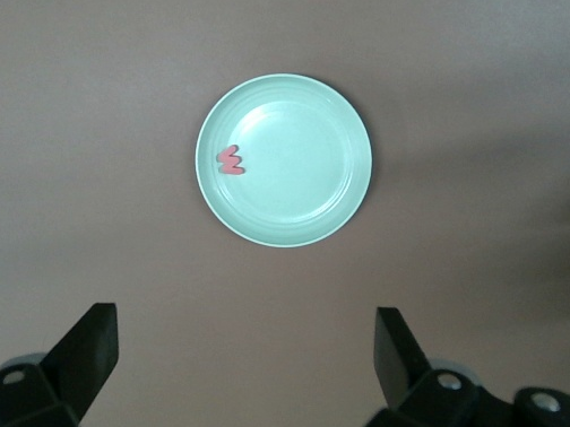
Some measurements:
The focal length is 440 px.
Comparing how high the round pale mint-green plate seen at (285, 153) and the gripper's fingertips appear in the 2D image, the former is higher.
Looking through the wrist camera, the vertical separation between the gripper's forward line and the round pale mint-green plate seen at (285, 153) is 4.3 centimeters up.
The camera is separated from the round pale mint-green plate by 51.7 centimeters.
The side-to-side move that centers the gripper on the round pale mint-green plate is 2.2 centimeters right.
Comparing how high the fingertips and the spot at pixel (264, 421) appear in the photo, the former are higher.
